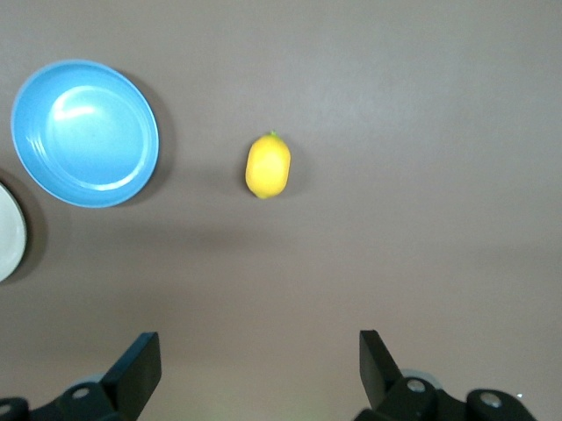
In the approach direction, what's the distance between the fingertips and the lemon at <268, 164>?
About 29.3 centimeters.
With a tolerance of 4 centimeters, is the gripper pointed at the lemon at <268, 164>?
No.
